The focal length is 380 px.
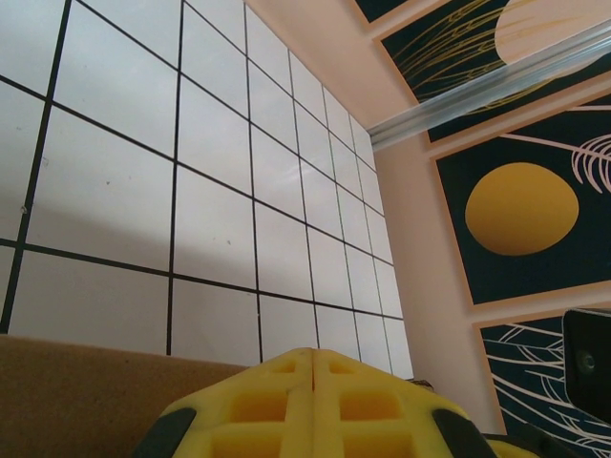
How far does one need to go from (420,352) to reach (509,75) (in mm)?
557

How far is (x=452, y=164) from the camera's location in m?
0.769

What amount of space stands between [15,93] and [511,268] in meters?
0.705

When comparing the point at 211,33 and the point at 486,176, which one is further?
the point at 486,176

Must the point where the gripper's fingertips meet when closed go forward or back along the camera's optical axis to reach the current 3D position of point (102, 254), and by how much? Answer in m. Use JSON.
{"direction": "forward", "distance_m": 0.151}

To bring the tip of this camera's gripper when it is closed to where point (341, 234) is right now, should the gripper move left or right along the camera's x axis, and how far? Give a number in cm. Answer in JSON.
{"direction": "right", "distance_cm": 5.4}

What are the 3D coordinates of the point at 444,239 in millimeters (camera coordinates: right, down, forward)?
(273, 17, 732)

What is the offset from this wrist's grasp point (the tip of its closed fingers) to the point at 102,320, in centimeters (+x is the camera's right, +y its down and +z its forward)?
(-12.6, 2.1, 13.9)

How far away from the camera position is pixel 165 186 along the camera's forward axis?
0.305 metres

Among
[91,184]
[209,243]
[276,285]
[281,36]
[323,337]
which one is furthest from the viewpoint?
[281,36]

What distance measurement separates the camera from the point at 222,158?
37.6 cm

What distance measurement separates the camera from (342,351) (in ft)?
1.517

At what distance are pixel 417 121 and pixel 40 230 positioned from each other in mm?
755

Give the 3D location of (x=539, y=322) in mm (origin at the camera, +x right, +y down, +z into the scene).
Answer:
(387, 151, 613)

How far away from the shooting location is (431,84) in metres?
0.750

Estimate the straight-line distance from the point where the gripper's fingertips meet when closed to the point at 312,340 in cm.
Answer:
33.5

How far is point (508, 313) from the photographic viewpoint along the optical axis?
0.641 metres

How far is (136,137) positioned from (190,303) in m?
0.136

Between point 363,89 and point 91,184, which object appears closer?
point 91,184

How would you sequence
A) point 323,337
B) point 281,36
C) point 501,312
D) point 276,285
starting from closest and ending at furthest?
point 276,285 → point 323,337 → point 281,36 → point 501,312

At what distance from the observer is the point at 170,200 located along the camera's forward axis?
0.305 metres

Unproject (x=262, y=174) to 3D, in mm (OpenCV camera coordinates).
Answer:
(-47, -64, 427)

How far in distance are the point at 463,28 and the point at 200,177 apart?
1.803 feet

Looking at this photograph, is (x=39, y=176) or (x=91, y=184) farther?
(x=91, y=184)

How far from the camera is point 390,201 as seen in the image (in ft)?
2.628

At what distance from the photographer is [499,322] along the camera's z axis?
0.643 metres

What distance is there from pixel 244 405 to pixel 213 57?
414mm
